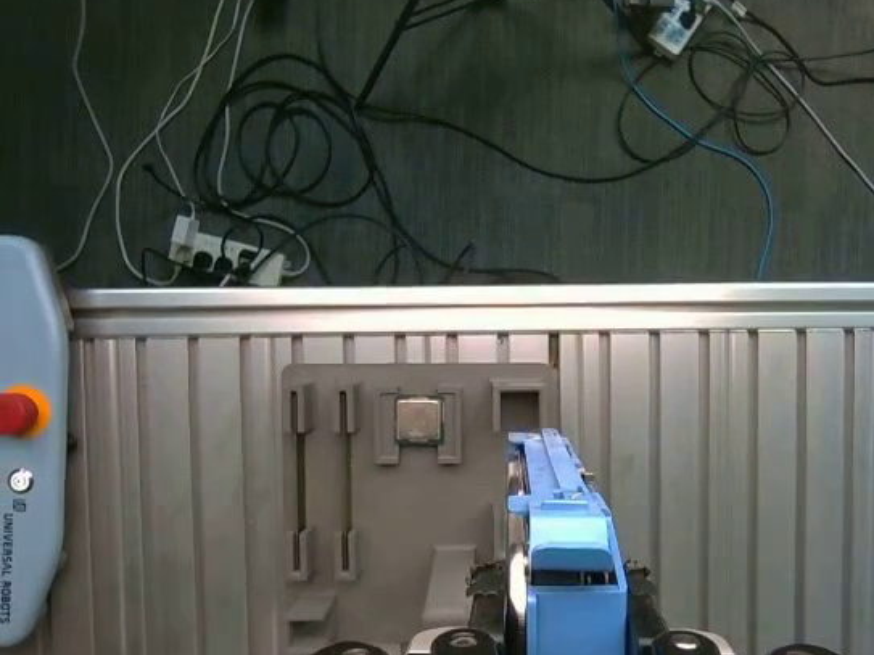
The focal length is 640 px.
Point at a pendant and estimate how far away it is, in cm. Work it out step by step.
Pixel: (24, 448)
Edges: (35, 243), (35, 626)
Span in pixels = 626 − 243 = 383 px
True span ≈ 27.7 cm
Depth = focal length × true span ÷ span in pixels = 640 × 27.7 ÷ 383 = 46.3 cm
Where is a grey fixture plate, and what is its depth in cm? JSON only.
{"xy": [420, 496], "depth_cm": 48.8}
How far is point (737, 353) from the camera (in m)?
0.51
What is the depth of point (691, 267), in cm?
135.3
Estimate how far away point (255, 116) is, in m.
1.30
